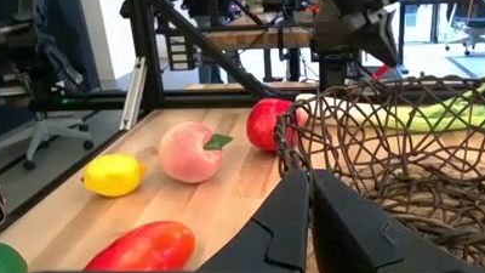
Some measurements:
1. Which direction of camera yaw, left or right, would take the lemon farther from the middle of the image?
right
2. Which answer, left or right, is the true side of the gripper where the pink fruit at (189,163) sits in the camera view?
left
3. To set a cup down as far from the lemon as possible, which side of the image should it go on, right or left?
right
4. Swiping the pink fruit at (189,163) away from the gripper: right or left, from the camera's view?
left
